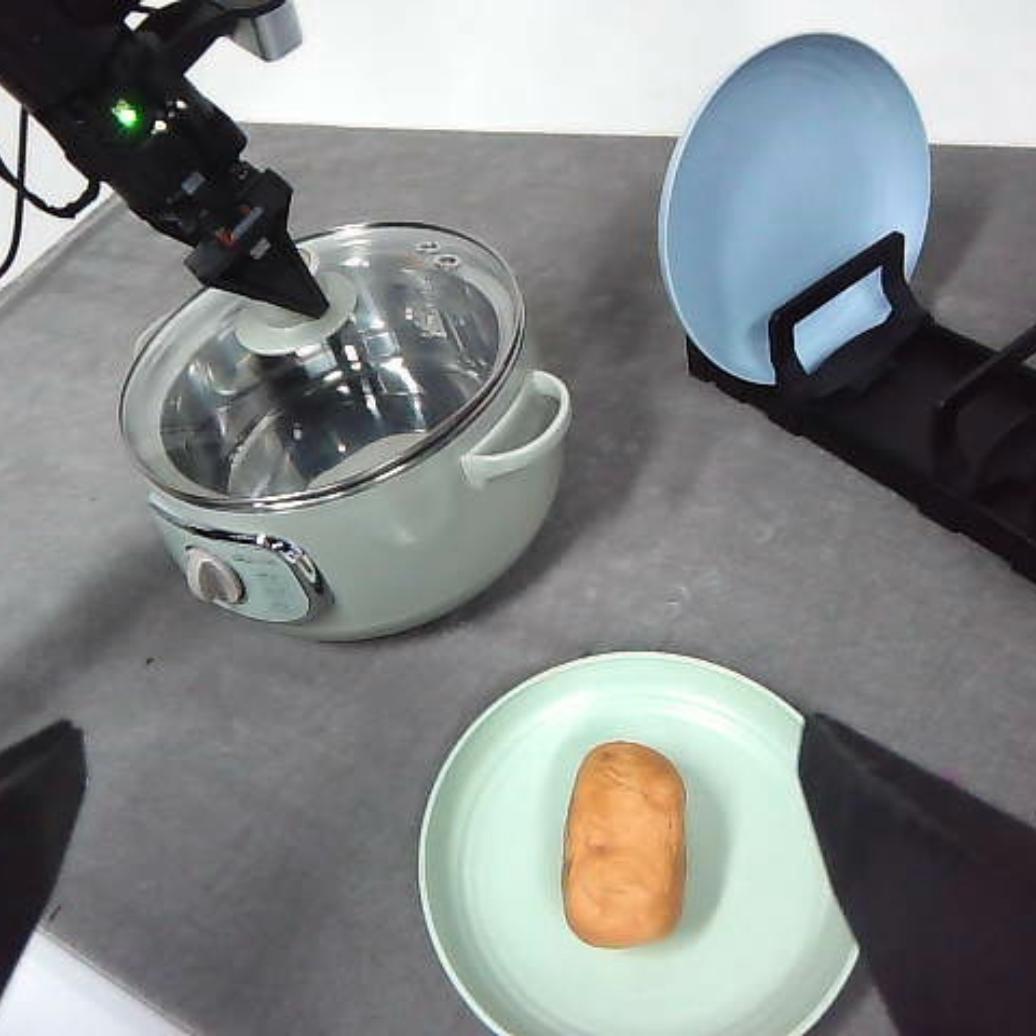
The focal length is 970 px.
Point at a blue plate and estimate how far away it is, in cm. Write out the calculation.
Location: (799, 162)
Endpoints: (670, 293), (913, 99)
Apparent size = √((913 − 670)² + (293 − 99)²) = 311 px
Real size ≈ 19.1 cm
Distance = focal length × real size ÷ apparent size = 970 × 19.1 ÷ 311 = 59.6 cm
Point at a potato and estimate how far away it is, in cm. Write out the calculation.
Location: (626, 810)
Endpoints: (623, 743), (623, 946)
Apparent size = 946 − 743 = 203 px
Real size ≈ 8.5 cm
Distance = focal length × real size ÷ apparent size = 970 × 8.5 ÷ 203 = 40.6 cm
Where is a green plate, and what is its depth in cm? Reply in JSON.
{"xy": [760, 950], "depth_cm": 41.7}
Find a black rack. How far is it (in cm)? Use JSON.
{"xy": [996, 443], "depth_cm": 53.2}
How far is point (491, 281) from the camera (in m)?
0.57
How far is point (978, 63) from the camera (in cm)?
72.2
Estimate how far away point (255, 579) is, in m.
0.52
